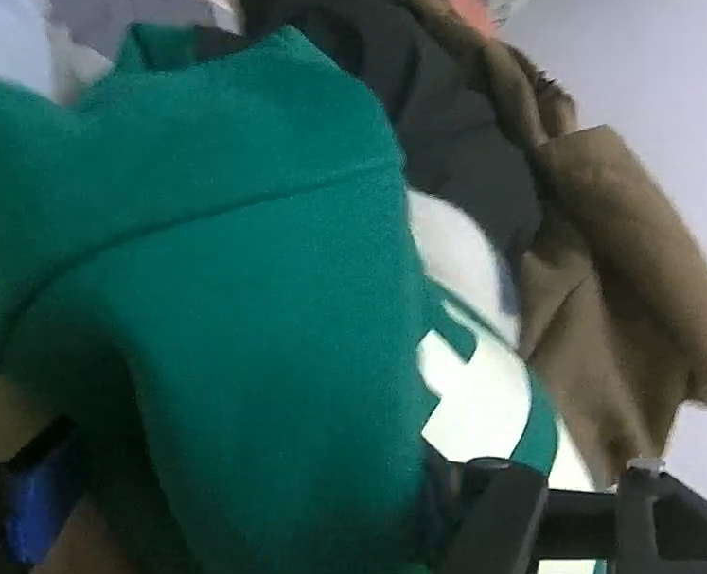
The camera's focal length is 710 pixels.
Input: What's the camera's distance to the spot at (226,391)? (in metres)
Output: approx. 0.119 metres
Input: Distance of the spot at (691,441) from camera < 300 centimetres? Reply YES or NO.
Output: YES
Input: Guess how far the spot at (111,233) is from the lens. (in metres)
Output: approx. 0.117 metres
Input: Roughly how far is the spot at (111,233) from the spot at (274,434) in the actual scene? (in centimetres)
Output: approx. 4.5 centimetres
